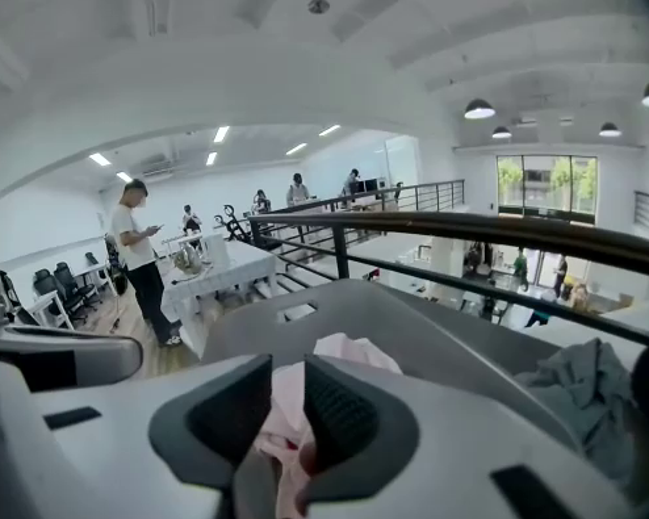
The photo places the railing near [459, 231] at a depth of 0.60 m.
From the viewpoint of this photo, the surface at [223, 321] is 0.26 m away.
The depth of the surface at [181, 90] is 1.34 m.
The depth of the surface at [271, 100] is 2.00 m.
